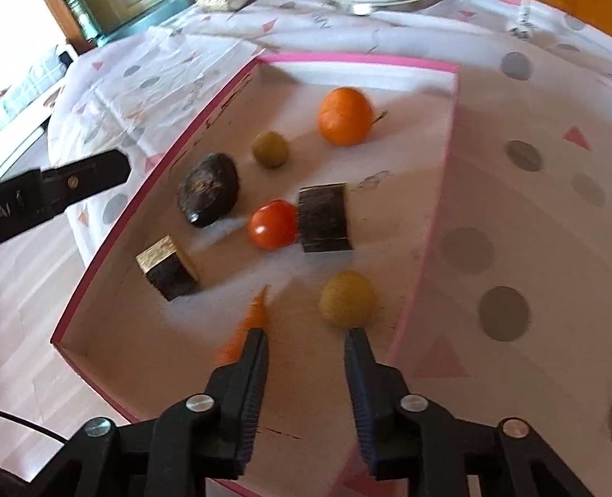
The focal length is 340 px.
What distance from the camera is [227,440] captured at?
0.218 feet

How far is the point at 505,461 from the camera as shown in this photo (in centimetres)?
5.3

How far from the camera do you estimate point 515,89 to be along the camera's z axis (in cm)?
23.5

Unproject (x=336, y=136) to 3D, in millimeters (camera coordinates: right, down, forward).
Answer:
(20, -74, 218)

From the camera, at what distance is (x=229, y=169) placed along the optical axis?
8.17 inches

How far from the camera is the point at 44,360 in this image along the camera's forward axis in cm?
82.4

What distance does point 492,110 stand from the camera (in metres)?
0.227

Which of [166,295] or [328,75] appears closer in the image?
[166,295]

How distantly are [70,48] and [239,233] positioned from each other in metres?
2.289

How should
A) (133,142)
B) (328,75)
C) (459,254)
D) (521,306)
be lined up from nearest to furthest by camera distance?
1. (521,306)
2. (459,254)
3. (328,75)
4. (133,142)

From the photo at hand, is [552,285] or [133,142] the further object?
[133,142]

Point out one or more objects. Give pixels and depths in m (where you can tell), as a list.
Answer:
- tablecloth (564, 201): 0.177 m
- box (436, 170)
- blurred carrot (252, 323)
- dark fruit (208, 196): 0.202 m
- tomato (274, 223): 0.181 m

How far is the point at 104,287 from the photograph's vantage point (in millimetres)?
203

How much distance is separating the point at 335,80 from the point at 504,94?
0.488 ft

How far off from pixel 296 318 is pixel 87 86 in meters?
0.592

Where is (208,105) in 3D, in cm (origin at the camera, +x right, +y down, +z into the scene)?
(-7.9, -11.6, 25.5)

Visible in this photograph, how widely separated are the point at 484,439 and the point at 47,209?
0.148 m

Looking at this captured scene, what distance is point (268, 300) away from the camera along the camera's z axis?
0.606ft
